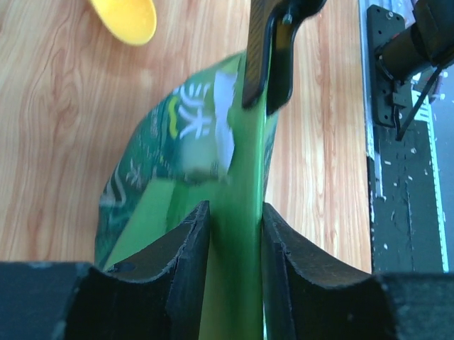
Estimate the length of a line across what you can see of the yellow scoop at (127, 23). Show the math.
Real size: about 4.7 cm
Opposite edges: (103, 23), (156, 23)
Size in the image = 156 - 103 = 53 px
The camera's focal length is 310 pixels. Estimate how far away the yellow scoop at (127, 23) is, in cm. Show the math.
Distance = focal length * real size / size in the image = 310 * 4.7 / 53 = 27.5 cm
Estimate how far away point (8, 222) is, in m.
0.256
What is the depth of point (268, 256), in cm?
10.3
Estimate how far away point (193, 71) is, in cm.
34.8
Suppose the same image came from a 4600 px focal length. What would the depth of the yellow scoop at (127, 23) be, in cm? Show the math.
Distance = focal length * real size / size in the image = 4600 * 4.7 / 53 = 407.9 cm
